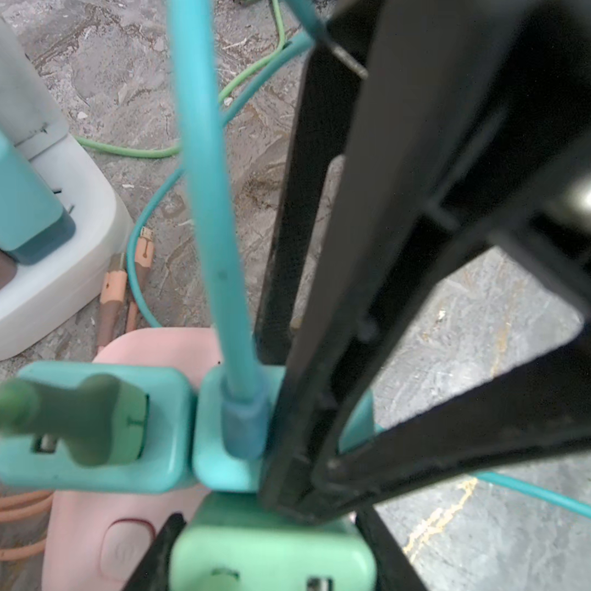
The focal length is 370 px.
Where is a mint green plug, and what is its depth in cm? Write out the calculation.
Pixel: (266, 568)
Edges: (169, 566), (375, 566)
Size in pixels = 375 - 169 = 206 px
Actual size ≈ 4.0 cm
Distance = focal length · actual size / size in pixels = 370 · 4.0 / 206 = 7.2 cm
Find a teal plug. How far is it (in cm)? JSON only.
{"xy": [209, 465], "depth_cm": 8.0}
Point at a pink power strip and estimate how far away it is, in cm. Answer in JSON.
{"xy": [94, 550], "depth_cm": 11.4}
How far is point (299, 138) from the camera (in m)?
0.086
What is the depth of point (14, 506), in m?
0.151
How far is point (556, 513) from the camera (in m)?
0.146
